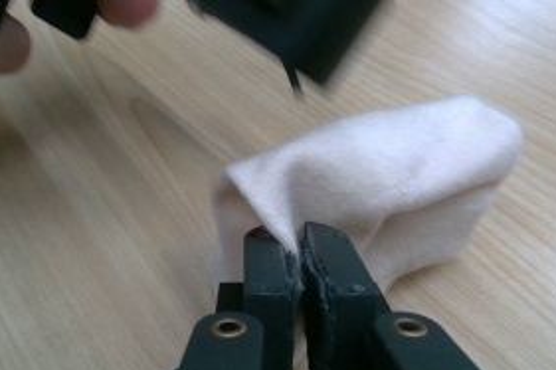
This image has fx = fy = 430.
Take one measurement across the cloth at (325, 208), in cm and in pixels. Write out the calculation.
Real size ≈ 6.7 cm
Opposite edges: (217, 228), (504, 177)
Size in pixels = √((504 − 217)² + (228 − 177)²) = 291 px
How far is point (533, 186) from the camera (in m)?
0.16
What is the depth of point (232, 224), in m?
0.10
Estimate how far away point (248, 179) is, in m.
0.09
